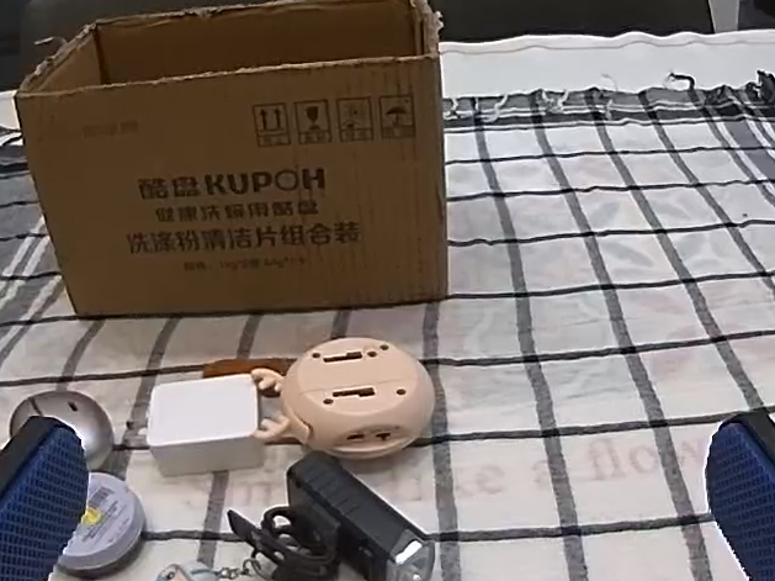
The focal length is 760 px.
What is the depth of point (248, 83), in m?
0.367
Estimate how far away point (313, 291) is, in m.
0.432
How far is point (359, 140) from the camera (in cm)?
38.3
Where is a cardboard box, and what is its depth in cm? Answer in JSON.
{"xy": [242, 158], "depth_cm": 38.7}
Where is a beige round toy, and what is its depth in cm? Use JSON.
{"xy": [357, 397], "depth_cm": 32.8}
